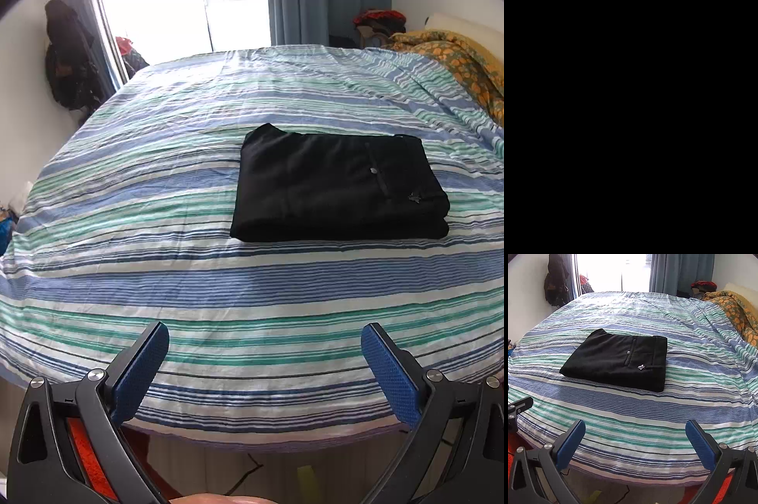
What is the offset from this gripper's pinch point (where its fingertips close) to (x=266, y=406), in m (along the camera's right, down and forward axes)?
(0.006, 0.109, 0.064)

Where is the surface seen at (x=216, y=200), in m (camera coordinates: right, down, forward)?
(-0.054, -0.079, 0.357)

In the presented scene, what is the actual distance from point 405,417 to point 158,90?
3.780 ft

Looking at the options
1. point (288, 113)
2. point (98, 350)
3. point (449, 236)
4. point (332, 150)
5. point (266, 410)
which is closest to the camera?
point (266, 410)

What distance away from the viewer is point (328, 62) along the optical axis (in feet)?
2.798

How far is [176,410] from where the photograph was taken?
195 mm

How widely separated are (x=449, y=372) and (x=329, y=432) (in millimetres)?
152

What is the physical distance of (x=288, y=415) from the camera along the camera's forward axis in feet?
0.614

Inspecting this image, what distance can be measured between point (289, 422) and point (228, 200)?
11.84 inches

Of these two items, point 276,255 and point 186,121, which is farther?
point 186,121

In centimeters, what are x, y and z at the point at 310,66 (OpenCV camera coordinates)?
(25.3, -84.5, 81.7)

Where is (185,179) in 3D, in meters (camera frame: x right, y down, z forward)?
(-0.120, -0.129, 0.402)

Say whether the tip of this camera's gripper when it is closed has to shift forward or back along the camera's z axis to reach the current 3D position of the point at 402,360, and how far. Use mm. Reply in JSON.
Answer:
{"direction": "back", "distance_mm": 56}

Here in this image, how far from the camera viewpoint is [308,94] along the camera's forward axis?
60.5cm

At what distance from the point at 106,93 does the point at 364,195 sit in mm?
2705

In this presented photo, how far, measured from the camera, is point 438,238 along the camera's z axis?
270 mm

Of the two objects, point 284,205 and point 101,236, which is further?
point 101,236

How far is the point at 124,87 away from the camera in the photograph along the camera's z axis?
88.1 cm

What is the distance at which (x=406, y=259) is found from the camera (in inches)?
10.31

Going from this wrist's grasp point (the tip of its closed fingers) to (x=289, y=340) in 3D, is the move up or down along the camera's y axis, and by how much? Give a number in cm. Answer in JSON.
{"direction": "down", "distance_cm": 5.2}

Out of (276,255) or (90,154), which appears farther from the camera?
(90,154)

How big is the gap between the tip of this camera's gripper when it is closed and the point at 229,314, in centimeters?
13.0

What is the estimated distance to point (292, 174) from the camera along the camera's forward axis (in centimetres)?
33.3

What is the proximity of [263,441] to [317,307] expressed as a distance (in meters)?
0.155

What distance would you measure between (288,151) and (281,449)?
408 millimetres

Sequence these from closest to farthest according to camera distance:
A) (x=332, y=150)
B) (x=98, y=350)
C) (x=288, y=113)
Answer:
(x=98, y=350) < (x=332, y=150) < (x=288, y=113)

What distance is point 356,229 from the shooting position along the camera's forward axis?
0.904ft
